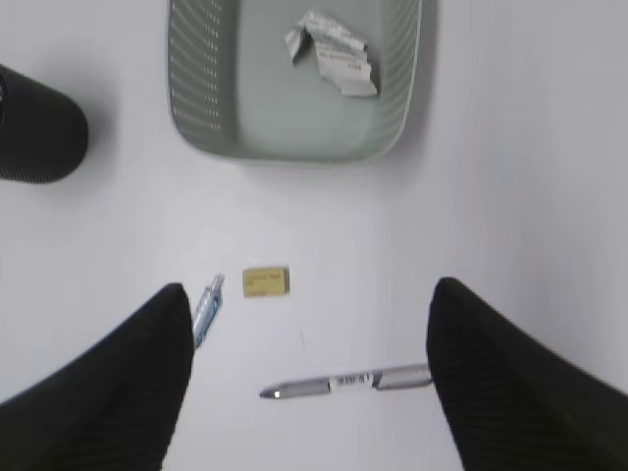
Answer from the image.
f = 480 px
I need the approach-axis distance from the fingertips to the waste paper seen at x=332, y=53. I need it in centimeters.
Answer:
About 29.5 centimeters.
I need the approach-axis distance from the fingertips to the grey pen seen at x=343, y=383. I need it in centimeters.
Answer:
About 18.8 centimeters.
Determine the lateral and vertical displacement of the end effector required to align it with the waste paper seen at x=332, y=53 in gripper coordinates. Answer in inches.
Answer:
It's 0.9 inches right and 1.3 inches up in the gripper's frame.
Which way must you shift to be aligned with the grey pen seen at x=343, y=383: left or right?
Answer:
That's right.
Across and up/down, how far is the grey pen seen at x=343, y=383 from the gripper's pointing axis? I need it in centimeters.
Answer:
In the end effector's frame, pointing the fingers straight at the grey pen seen at x=343, y=383 calls for a shift of 2.8 centimeters right and 19.9 centimeters down.
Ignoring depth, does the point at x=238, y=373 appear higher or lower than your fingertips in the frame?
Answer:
The point at x=238, y=373 is lower in the frame.
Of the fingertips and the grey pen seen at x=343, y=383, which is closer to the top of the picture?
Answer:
The fingertips are nearer the top of the picture than the grey pen seen at x=343, y=383.
